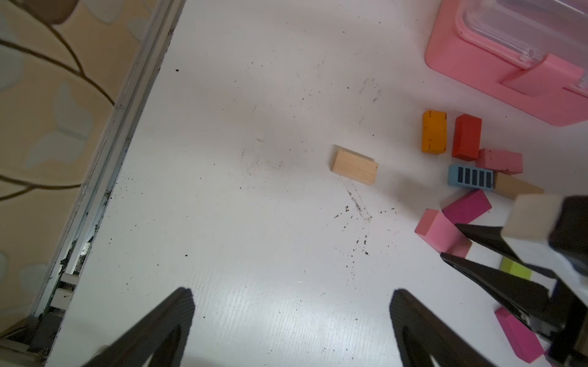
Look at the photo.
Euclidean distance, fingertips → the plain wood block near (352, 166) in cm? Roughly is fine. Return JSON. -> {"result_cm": 21}
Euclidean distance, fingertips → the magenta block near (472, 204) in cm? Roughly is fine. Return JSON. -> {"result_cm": 31}
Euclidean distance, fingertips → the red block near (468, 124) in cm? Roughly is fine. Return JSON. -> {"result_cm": 35}
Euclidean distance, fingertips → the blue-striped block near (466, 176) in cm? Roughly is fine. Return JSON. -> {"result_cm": 32}
